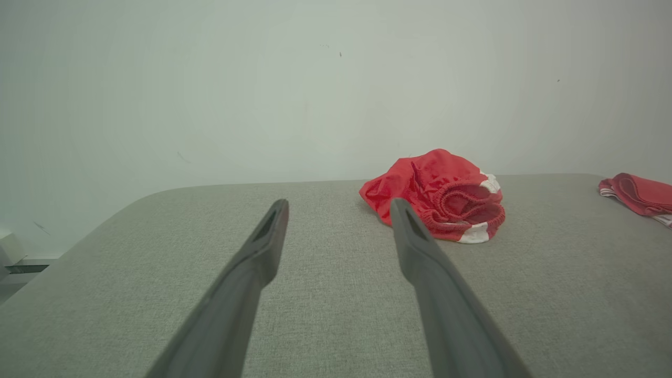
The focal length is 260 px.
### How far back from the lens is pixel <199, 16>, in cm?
52.7 cm

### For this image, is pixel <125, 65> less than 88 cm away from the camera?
yep

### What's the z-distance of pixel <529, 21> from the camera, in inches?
22.5 in

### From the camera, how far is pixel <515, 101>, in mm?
650 mm

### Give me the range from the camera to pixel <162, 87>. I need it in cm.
58.0 cm

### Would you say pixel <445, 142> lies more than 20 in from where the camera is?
yep

